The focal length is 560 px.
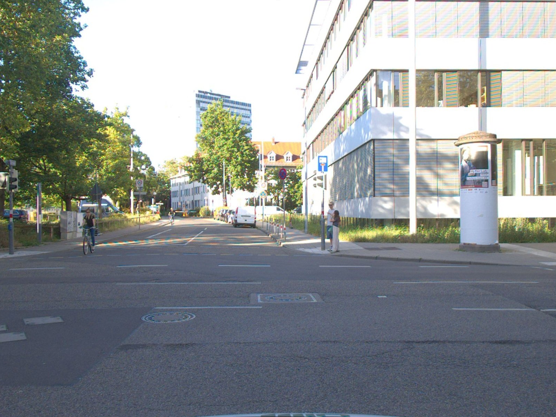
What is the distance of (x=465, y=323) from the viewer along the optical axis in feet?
24.8

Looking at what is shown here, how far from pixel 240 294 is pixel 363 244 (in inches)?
569

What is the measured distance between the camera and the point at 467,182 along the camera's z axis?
20739mm

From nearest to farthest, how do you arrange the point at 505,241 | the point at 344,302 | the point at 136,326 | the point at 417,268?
the point at 136,326 < the point at 344,302 < the point at 417,268 < the point at 505,241

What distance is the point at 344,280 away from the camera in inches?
496

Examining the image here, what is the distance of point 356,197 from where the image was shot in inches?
1474

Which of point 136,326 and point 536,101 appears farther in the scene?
point 536,101

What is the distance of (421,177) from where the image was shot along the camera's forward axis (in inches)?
1248

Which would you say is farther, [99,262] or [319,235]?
[319,235]

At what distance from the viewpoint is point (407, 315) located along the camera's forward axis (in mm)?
8156

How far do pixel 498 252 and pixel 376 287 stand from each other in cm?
1058

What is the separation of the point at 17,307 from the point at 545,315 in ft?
27.1

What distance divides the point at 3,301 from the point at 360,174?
1118 inches

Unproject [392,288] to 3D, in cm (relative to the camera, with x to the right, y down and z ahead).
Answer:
(227, 152, 1118)

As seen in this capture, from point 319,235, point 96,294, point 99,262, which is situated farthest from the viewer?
point 319,235

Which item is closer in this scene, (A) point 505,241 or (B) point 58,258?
(B) point 58,258

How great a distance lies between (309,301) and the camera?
9431mm

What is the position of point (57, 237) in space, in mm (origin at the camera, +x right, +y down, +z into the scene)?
(-12138, 1509, 30891)

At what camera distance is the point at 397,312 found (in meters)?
8.35

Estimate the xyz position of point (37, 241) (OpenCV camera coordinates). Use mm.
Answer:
(-11336, 1468, 26385)

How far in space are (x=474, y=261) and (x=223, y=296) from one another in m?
10.4

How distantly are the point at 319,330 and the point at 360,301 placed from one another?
2411 mm

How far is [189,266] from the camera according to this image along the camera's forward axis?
51.7ft
